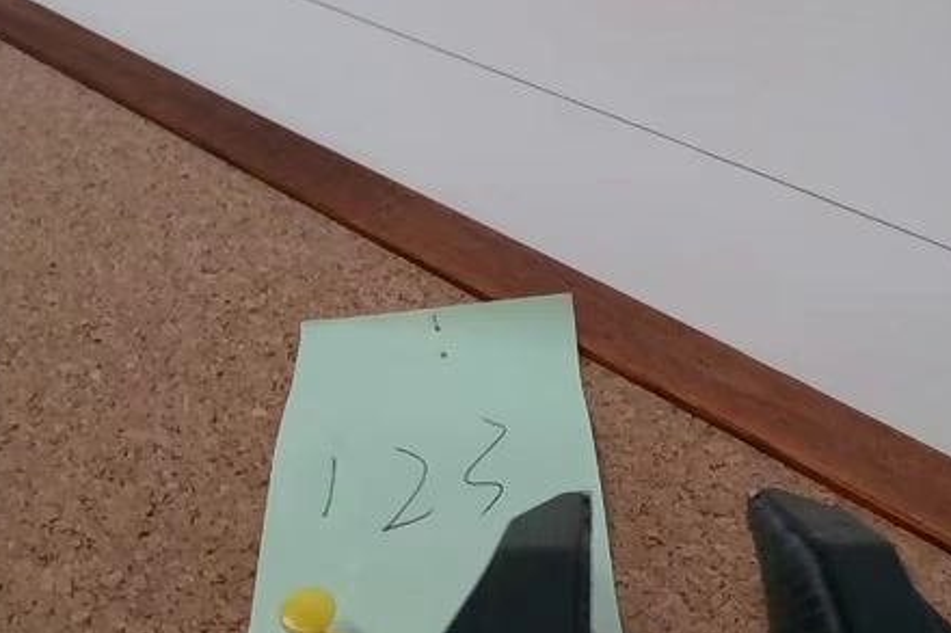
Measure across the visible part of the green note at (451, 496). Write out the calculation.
Physical span ~ 5.1 cm
Endpoints: (264, 513), (602, 484)
Apparent span = sqrt((602 - 264)**2 + (513 - 484)**2) = 339 px
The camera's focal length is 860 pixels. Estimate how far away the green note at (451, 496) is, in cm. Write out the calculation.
Distance = focal length * physical span / apparent span = 860 * 5.1 / 339 = 12.9 cm
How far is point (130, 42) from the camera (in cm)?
26.4
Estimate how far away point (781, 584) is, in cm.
8.8
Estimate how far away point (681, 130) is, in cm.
24.5
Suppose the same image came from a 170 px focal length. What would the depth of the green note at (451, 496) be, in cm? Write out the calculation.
Distance = focal length * physical span / apparent span = 170 * 5.1 / 339 = 2.6 cm
